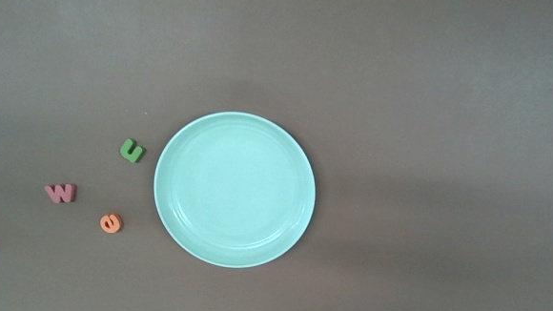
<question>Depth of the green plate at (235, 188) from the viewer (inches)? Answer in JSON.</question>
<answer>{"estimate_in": 18.6}</answer>
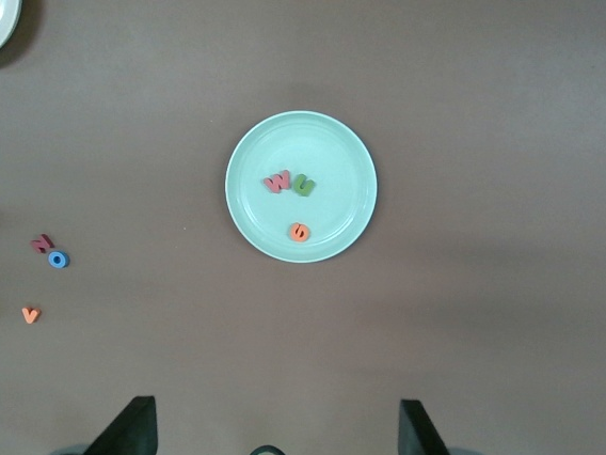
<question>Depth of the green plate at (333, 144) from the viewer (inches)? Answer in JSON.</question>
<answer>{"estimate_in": 21.2}</answer>
